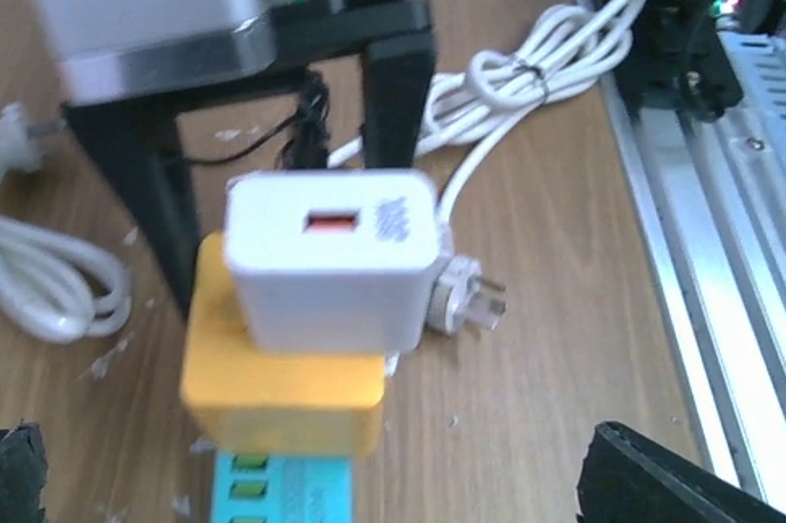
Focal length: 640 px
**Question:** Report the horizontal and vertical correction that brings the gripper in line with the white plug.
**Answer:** right: 0.2 in and up: 0.2 in

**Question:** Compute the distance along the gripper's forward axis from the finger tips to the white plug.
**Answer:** ~2.3 in

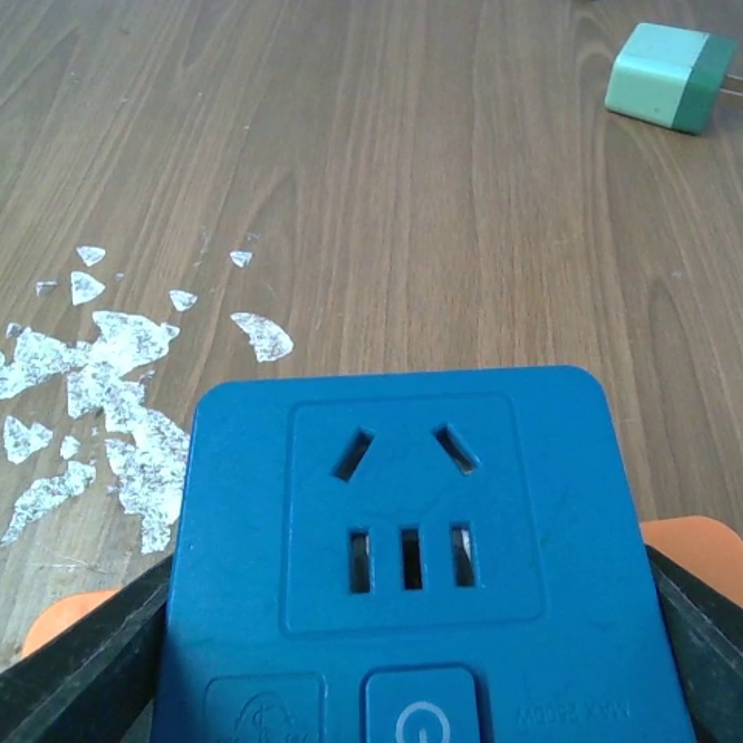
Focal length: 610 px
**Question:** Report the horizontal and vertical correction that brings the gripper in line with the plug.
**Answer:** right: 4.2 in and up: 2.8 in

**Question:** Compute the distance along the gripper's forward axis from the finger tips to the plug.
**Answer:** ~8.2 in

